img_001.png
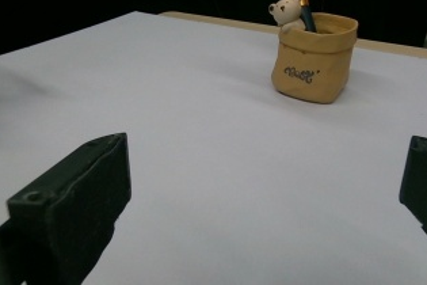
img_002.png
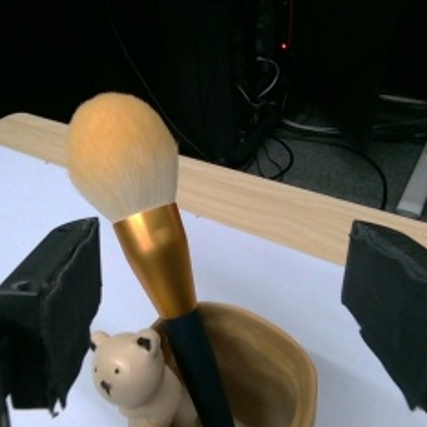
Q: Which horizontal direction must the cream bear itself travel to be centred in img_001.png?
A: left
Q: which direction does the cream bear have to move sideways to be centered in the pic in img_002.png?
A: right
